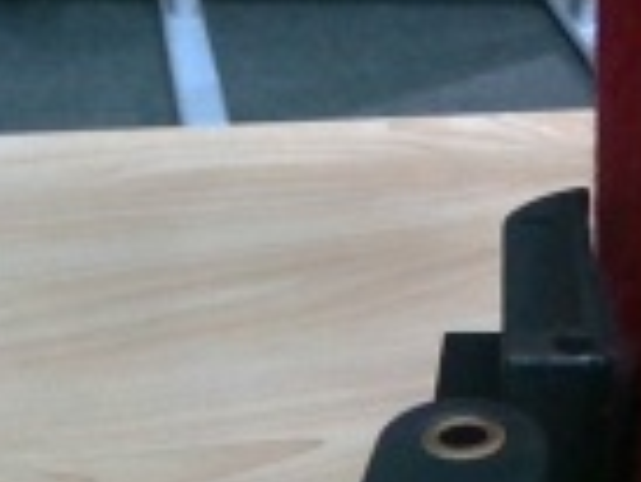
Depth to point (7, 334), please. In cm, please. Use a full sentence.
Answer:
The z-distance from the camera to point (7, 334) is 37.7 cm.
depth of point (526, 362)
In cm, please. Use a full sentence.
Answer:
Point (526, 362) lies at roughly 7.9 cm from the camera.
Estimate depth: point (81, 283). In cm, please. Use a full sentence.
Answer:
Looking through the camera, point (81, 283) is about 40.0 cm away.
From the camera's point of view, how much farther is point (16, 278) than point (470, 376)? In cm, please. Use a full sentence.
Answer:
The additional distance from the camera to point (16, 278), beyond point (470, 376), is 31.1 cm.
